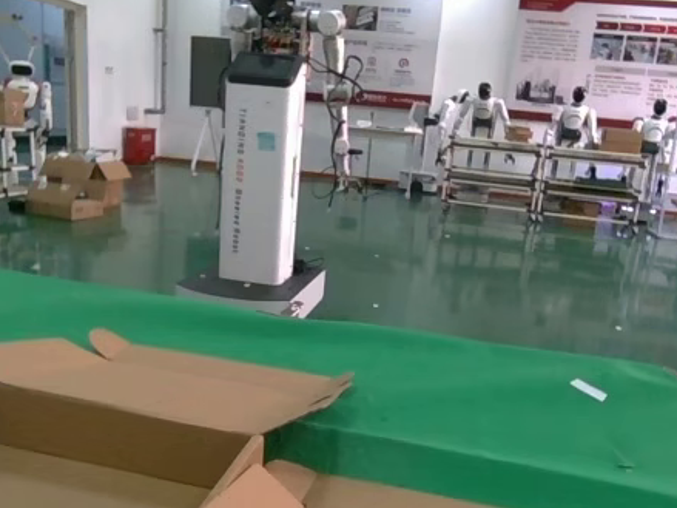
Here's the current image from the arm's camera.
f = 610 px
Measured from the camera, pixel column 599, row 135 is 600.7 cm away.
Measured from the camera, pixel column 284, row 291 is 260.8 cm away.
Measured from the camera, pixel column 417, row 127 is 651.4 cm away.
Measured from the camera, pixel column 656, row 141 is 548.8 cm away.
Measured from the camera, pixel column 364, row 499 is 45.3 cm away.
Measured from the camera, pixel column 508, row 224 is 555.3 cm away.
